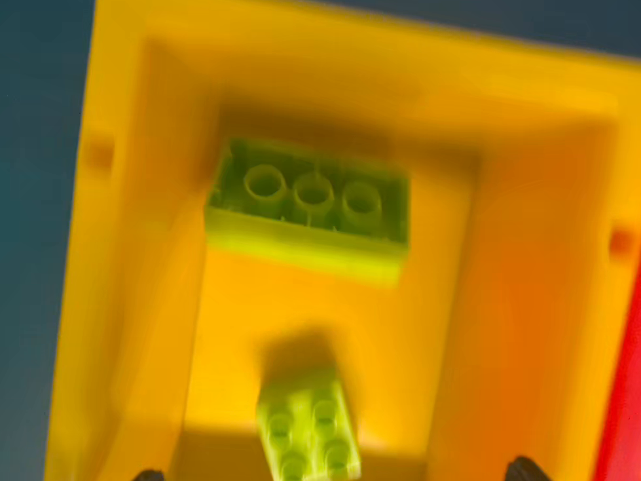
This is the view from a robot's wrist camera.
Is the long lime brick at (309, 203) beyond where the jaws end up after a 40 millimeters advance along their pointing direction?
Yes.
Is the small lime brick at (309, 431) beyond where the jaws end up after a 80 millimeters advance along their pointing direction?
No.
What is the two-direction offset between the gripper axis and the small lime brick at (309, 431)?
Left 5 millimeters, then down 44 millimeters.
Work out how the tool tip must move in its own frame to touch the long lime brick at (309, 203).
Left 4 millimeters, then up 32 millimeters, then forward 62 millimeters.
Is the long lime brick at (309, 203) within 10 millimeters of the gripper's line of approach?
No.
